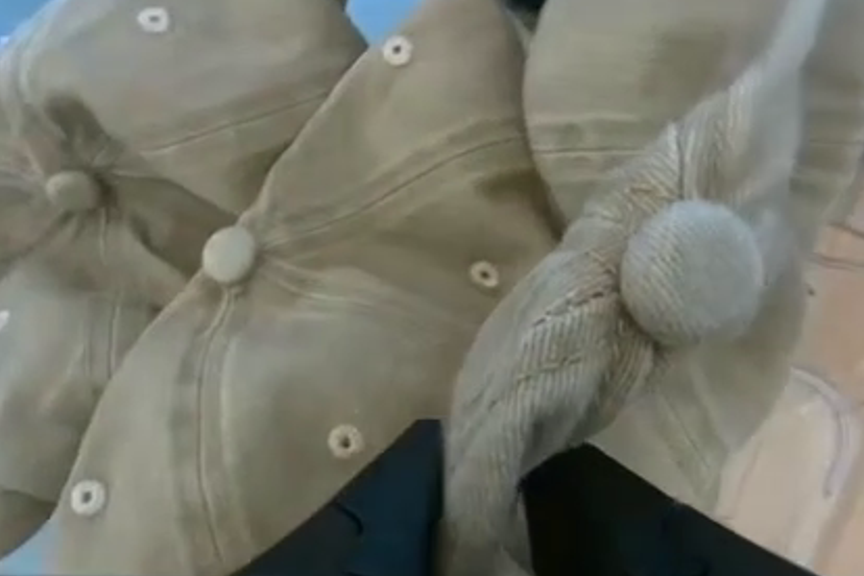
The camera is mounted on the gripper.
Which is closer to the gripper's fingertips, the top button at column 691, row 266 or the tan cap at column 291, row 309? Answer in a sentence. My pick is the top button.
